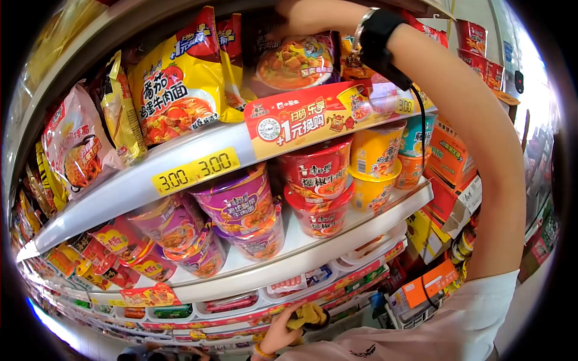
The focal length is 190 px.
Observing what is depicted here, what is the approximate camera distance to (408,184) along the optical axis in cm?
40.0

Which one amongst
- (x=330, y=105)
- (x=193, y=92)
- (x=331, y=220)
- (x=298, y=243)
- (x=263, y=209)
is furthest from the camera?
(x=298, y=243)

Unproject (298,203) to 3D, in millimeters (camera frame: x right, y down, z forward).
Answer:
(26, 49, 322)

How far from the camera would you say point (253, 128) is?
180mm

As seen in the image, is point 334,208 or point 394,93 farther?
point 334,208

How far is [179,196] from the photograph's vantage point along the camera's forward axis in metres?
0.245

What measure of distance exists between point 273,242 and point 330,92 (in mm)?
271

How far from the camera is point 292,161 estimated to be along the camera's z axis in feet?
0.837

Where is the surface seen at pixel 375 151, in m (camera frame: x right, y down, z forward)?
(0.159, -0.044, 0.292)

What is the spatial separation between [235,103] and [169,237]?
227mm

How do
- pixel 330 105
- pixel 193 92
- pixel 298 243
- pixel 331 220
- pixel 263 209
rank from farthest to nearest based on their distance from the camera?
pixel 298 243 > pixel 331 220 > pixel 263 209 > pixel 330 105 > pixel 193 92

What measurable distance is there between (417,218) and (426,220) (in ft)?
0.239

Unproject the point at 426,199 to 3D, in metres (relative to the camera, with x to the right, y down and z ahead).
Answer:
(0.397, 0.065, 0.401)

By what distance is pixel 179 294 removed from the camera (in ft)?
1.005

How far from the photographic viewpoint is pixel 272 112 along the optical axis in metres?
0.181

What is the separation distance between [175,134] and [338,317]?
4.674 feet

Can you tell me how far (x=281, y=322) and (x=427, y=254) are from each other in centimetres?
83.3

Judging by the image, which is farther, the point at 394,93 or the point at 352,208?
the point at 352,208

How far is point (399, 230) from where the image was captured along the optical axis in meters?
0.491

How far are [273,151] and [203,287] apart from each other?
340mm

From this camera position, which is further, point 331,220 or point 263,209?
point 331,220

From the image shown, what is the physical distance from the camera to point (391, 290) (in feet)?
3.307

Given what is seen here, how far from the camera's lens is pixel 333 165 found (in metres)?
0.255
